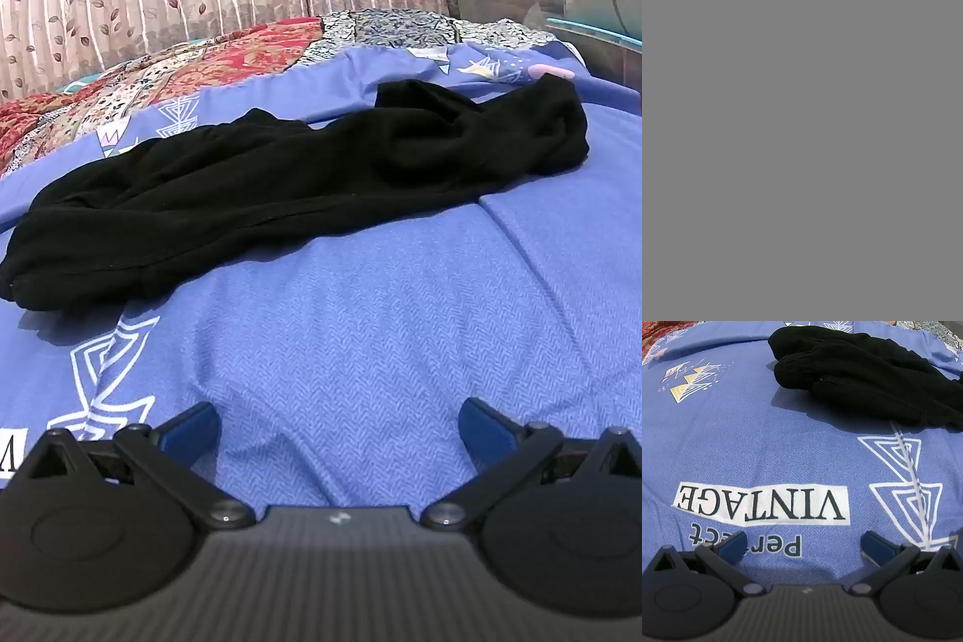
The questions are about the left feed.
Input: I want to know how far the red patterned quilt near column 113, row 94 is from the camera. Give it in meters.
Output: 0.535 meters.
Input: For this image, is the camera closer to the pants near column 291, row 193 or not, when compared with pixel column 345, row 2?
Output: Yep.
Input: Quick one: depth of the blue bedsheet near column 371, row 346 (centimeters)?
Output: 16.3 centimeters.
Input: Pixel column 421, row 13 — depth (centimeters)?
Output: 62.3 centimeters.
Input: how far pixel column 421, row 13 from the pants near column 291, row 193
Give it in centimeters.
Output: 78.4 centimeters.
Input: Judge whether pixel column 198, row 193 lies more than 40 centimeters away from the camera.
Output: Nope.
